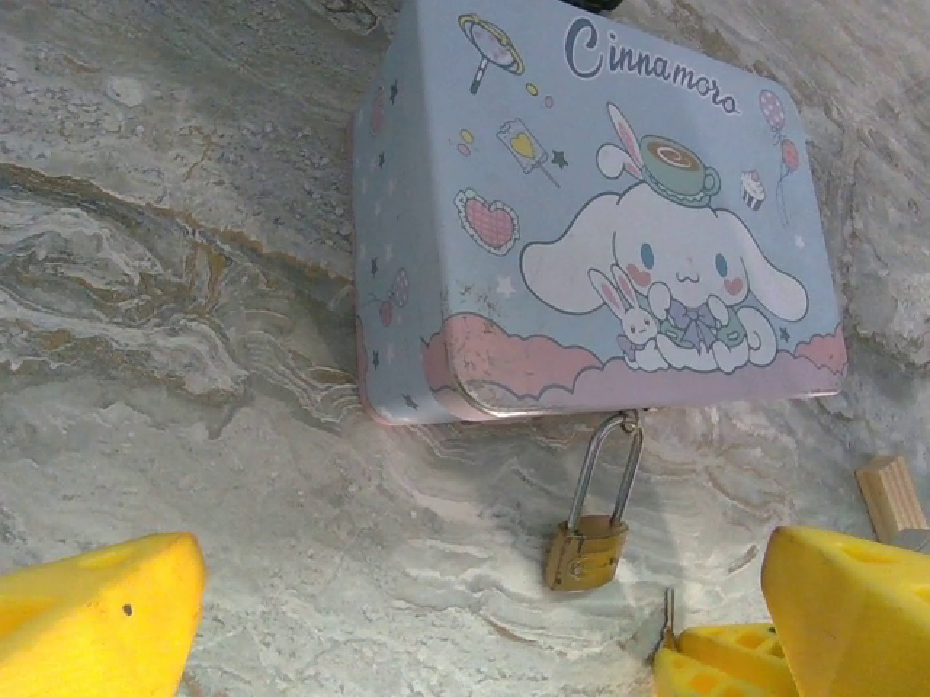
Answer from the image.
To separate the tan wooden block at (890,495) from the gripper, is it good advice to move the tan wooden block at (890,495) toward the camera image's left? No.
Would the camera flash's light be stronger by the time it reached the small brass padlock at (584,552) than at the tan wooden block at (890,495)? Yes.
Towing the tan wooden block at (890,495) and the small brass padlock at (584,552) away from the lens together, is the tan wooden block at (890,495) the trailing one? No.
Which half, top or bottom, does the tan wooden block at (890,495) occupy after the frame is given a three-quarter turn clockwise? Top.
